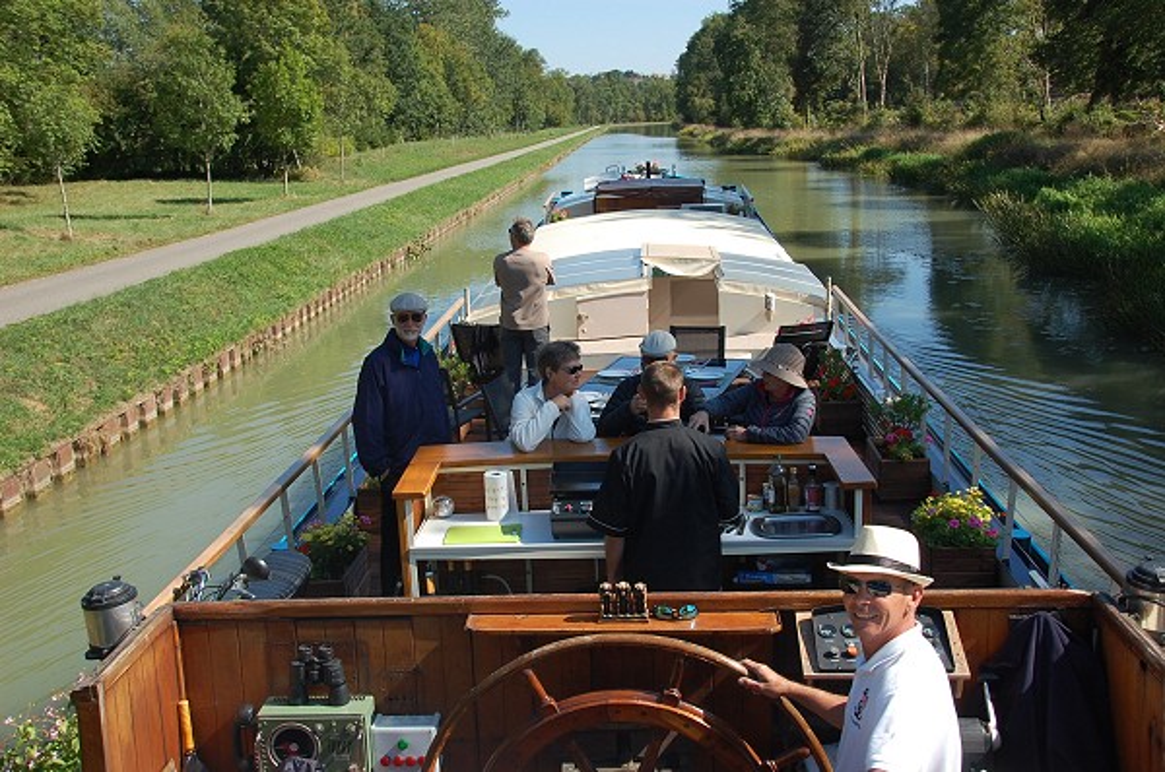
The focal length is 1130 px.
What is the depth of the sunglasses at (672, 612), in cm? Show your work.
Edge pixels: (651, 612), (698, 612)
Physical size ≈ 18.4 cm
Size in pixels = 698 - 651 = 47 px
Distance from the camera = focal length × physical size / size in pixels = 1130 × 18.4 / 47 = 442.4 cm
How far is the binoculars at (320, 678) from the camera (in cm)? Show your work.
Edge pixels: (320, 643), (320, 705)
Physical size ≈ 24.5 cm
Size in pixels = 705 - 643 = 62 px
Distance from the camera = focal length × physical size / size in pixels = 1130 × 24.5 / 62 = 446.5 cm
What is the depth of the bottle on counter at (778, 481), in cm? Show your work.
Edge pixels: (777, 457), (778, 513)
Physical size ≈ 30.3 cm
Size in pixels = √((778 - 777)² + (513 - 457)²) = 56 px
Distance from the camera = focal length × physical size / size in pixels = 1130 × 30.3 / 56 = 611.4 cm
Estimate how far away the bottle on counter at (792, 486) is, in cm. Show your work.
Edge pixels: (792, 465), (794, 512)
Physical size ≈ 25.4 cm
Size in pixels = √((794 - 792)² + (512 - 465)²) = 47 px
Distance from the camera = focal length × physical size / size in pixels = 1130 × 25.4 / 47 = 610.7 cm
